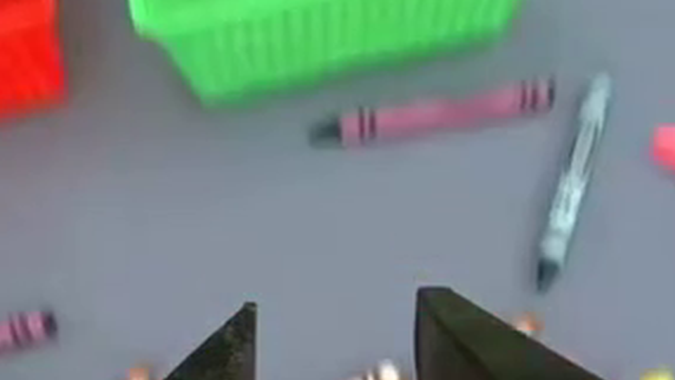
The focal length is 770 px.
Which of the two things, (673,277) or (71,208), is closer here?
(673,277)

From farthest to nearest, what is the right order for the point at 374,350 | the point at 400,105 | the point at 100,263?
the point at 400,105, the point at 100,263, the point at 374,350

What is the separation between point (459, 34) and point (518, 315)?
114mm

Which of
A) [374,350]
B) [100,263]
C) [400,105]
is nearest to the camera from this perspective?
[374,350]

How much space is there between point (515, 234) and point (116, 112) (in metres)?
0.16

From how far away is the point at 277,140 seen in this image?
292 mm

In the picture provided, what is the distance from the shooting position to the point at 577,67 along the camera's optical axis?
11.96 inches

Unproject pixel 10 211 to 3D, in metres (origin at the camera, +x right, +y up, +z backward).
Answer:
(-0.125, -0.008, -0.279)

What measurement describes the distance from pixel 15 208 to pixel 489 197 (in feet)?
0.57

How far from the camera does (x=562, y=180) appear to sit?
0.27 meters

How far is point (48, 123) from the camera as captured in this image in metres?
0.30

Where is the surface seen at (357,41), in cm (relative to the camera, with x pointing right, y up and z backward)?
(0.7, 5.6, -28.9)

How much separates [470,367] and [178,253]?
195mm

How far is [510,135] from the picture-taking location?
288mm

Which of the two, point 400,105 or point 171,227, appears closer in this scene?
point 171,227

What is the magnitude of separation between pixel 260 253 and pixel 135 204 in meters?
0.05

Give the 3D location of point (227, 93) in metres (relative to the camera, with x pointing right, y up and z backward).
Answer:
(-0.044, 0.038, -0.297)

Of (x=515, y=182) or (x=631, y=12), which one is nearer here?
(x=515, y=182)

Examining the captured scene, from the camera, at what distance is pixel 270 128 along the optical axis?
0.967ft

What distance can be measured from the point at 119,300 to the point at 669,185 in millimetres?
193

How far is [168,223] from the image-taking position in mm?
274

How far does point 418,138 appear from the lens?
290 millimetres

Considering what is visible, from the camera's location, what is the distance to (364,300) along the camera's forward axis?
10.04 inches
